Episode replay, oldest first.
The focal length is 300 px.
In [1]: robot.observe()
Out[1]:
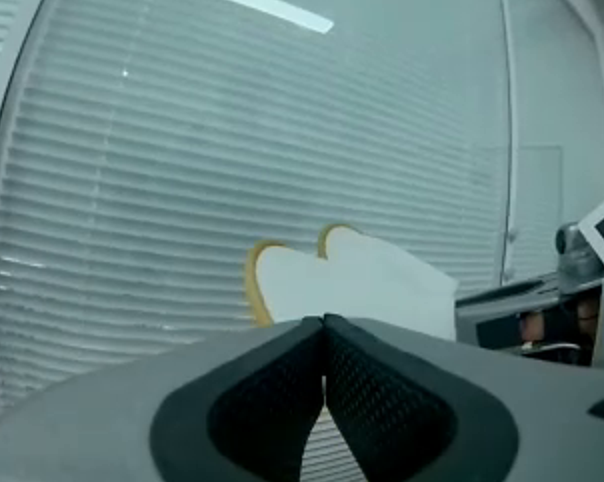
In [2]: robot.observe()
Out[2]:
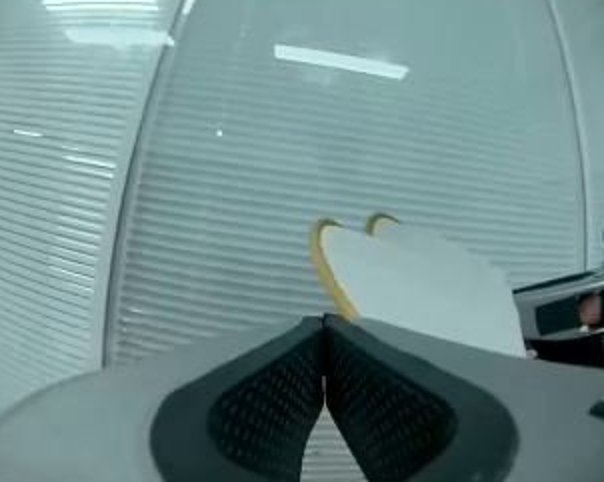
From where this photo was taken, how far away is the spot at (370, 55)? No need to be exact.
56 centimetres
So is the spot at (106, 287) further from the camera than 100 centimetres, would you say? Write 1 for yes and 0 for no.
0
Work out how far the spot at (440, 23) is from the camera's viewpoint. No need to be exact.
57 centimetres
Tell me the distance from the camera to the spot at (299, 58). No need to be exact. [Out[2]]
56 centimetres
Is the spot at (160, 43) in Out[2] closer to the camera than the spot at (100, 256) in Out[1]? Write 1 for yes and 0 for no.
0
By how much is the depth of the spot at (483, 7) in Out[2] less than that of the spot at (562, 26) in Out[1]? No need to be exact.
27 centimetres
